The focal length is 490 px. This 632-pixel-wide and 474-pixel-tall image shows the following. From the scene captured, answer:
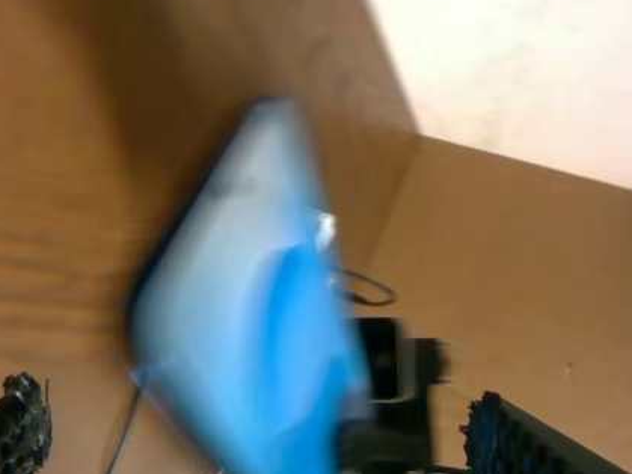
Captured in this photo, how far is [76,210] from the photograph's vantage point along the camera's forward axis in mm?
245

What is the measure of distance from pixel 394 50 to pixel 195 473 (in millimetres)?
545

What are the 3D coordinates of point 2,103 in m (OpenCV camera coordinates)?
(-0.129, -0.055, 0.189)

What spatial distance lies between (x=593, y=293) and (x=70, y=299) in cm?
81.0

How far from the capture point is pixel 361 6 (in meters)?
0.492

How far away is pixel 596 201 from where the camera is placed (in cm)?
84.3

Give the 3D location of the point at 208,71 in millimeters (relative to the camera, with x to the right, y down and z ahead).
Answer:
(-68, -105, 307)

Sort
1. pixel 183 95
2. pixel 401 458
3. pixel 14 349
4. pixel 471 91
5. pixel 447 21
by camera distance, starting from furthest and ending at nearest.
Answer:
1. pixel 471 91
2. pixel 447 21
3. pixel 183 95
4. pixel 14 349
5. pixel 401 458

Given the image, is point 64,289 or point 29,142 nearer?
point 29,142

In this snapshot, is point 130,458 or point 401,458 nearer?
point 401,458

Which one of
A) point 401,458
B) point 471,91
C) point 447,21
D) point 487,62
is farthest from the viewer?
point 471,91

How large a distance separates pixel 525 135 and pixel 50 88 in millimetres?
699

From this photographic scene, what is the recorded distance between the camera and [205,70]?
30.4 centimetres

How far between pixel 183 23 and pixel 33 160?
117 mm

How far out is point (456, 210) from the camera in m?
0.913

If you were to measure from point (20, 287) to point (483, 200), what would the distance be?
80.7 centimetres

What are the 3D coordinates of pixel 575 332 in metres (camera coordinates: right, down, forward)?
(0.413, 0.154, 0.830)

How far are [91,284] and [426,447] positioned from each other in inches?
7.81

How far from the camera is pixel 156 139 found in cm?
28.3

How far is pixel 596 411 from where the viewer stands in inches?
31.76

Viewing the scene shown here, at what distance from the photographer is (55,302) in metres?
0.253

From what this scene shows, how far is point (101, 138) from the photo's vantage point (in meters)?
0.245
